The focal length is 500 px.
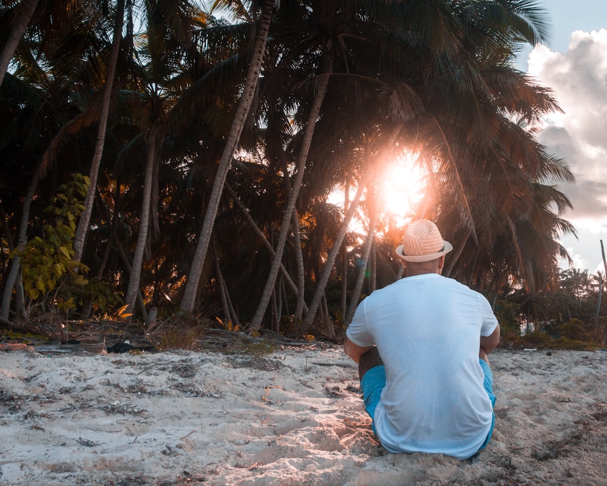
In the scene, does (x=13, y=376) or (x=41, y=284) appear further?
(x=41, y=284)

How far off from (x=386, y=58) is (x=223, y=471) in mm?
9959

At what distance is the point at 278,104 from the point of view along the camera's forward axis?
1146cm

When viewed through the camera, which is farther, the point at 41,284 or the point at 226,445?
the point at 41,284

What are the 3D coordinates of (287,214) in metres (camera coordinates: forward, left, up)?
(10.49, 0.34, 0.59)

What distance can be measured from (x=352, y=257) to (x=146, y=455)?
20.9m

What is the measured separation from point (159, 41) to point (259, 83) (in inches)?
84.7

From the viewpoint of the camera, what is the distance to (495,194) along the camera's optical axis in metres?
12.1

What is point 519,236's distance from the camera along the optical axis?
19719mm

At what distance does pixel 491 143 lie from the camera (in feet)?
35.7

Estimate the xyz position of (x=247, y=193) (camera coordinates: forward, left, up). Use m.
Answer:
(16.09, 1.78, 1.59)

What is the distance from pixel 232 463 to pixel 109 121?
13.5m

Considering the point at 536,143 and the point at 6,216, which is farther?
the point at 6,216

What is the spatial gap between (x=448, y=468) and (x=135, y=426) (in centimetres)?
179

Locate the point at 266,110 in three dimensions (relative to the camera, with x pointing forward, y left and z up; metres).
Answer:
(11.16, 0.82, 2.94)

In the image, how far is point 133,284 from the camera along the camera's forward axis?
32.8ft

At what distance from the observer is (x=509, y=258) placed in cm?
2120

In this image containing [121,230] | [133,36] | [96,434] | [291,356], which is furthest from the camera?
[121,230]

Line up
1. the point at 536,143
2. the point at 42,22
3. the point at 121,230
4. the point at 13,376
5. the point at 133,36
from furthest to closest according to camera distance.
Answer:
the point at 121,230 → the point at 536,143 → the point at 133,36 → the point at 42,22 → the point at 13,376

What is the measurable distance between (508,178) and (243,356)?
8233 mm

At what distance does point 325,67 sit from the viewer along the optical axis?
10.6 m

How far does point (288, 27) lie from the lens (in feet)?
34.0

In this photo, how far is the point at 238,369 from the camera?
466 cm
